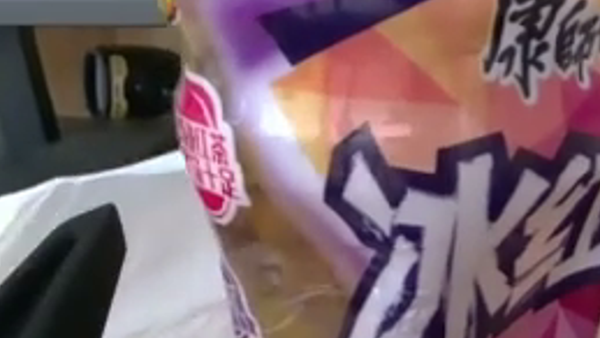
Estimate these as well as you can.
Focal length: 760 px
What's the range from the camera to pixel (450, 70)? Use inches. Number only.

2.6

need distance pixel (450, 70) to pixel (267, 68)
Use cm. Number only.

1.6

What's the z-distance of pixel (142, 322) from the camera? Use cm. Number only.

20.9

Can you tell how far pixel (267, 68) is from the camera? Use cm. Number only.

7.1

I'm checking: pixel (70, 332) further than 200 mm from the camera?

No

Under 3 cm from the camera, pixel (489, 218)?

No

